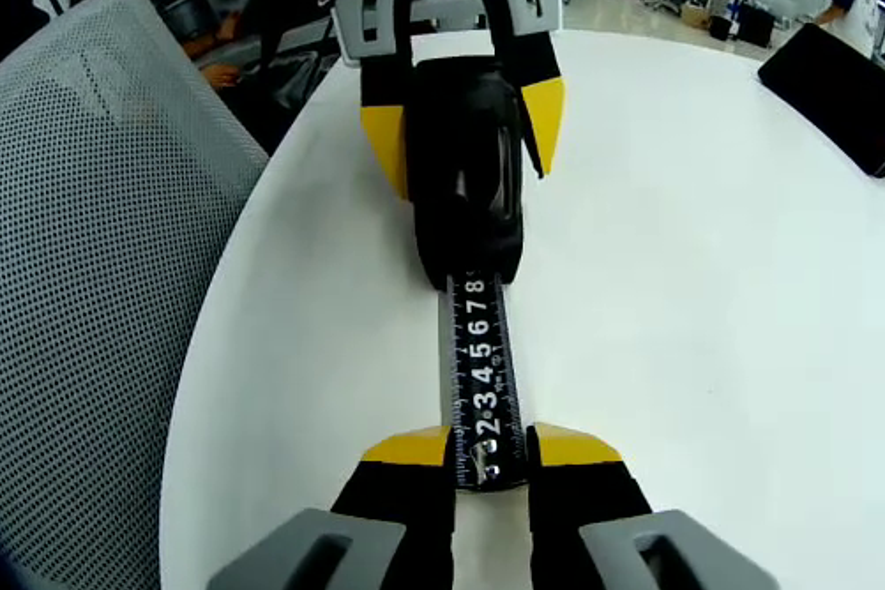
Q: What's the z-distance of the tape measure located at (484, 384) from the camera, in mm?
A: 127 mm.
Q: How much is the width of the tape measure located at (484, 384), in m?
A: 0.022 m.
